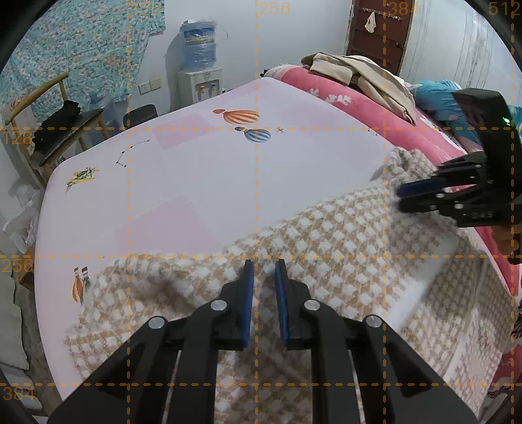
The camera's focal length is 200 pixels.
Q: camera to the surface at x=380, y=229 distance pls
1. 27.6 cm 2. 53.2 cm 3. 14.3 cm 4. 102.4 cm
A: 3. 14.3 cm
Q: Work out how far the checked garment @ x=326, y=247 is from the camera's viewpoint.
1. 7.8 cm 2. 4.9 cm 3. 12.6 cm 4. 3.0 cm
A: 3. 12.6 cm
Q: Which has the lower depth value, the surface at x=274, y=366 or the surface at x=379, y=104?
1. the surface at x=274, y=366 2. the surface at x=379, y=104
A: 1. the surface at x=274, y=366
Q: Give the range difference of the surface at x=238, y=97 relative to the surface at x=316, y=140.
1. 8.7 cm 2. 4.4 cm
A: 1. 8.7 cm
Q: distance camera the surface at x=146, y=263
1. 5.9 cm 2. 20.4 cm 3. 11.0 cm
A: 3. 11.0 cm
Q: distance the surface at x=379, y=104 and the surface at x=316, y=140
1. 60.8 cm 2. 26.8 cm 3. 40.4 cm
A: 2. 26.8 cm
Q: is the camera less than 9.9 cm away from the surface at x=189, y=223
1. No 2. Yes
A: 1. No
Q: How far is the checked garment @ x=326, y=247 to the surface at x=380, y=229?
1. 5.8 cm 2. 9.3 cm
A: 1. 5.8 cm
